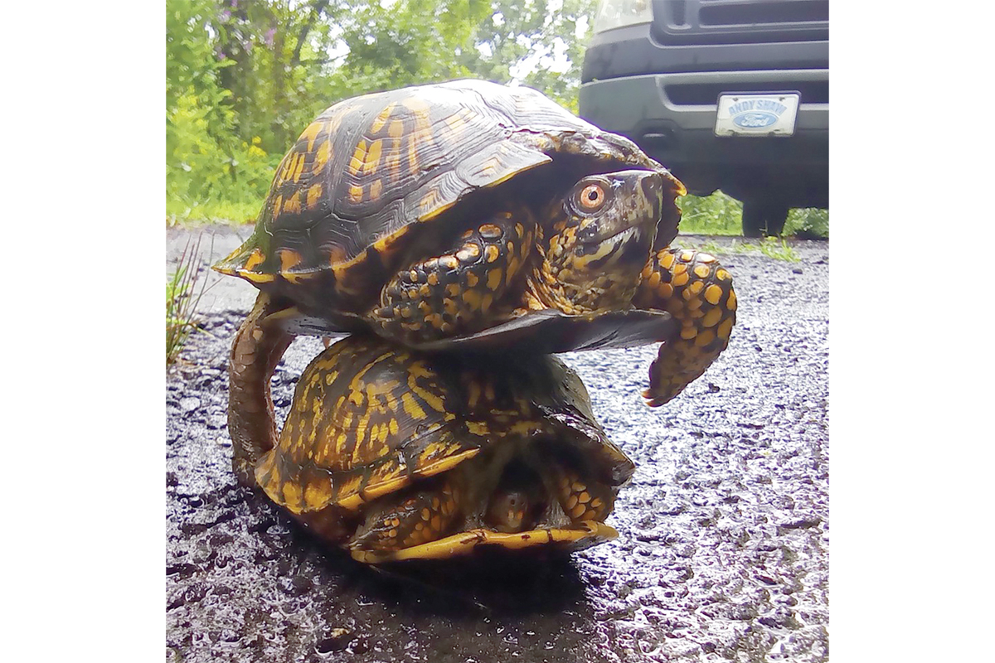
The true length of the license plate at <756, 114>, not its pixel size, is 0.3 m.
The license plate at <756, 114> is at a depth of 3.3 m.
